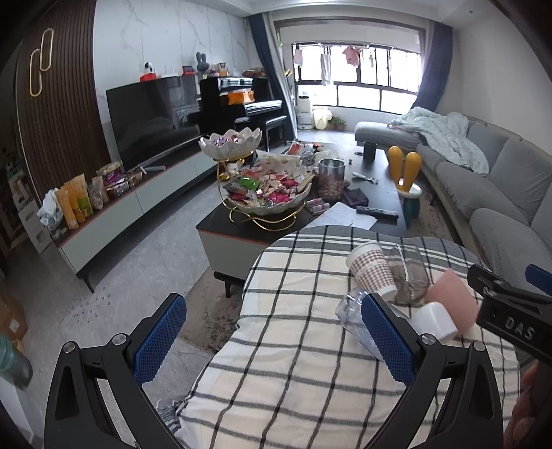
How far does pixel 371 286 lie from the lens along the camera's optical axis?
302 mm

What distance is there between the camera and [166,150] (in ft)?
5.476

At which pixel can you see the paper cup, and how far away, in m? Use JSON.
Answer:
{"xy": [373, 269], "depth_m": 0.309}

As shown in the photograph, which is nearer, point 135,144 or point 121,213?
point 121,213

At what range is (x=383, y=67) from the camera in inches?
111.66

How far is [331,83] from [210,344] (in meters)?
4.448

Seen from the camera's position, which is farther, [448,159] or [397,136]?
[397,136]

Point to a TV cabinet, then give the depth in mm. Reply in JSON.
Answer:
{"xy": [138, 193], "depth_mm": 1215}

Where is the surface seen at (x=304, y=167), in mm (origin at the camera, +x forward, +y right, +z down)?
(705, 107, -232)

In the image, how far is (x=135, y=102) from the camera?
115.5 cm

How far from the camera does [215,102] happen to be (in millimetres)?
1927

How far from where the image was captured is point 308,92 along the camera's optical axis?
12.438 feet

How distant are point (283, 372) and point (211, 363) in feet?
0.346

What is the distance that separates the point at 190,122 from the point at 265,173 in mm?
1694

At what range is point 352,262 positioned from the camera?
343mm

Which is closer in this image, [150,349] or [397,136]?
[150,349]

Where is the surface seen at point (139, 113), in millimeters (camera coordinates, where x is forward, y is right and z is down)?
(1244, -1078, -968)

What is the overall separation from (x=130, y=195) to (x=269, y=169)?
1.002 m

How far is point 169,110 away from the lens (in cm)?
153.7
